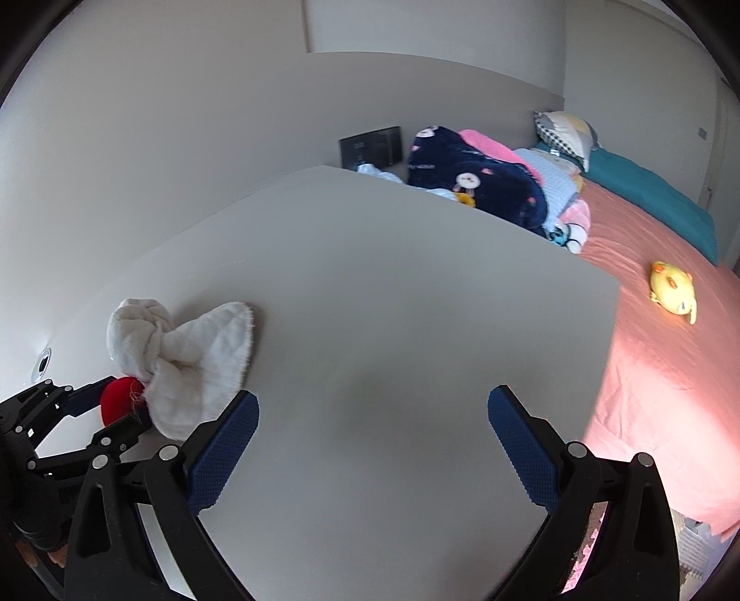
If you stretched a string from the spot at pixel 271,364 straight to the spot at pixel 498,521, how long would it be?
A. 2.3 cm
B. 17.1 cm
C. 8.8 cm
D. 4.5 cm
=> B
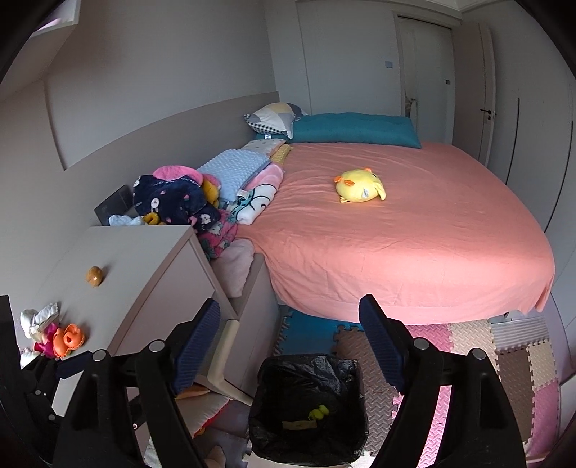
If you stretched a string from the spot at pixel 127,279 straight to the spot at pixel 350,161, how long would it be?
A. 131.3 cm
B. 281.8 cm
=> A
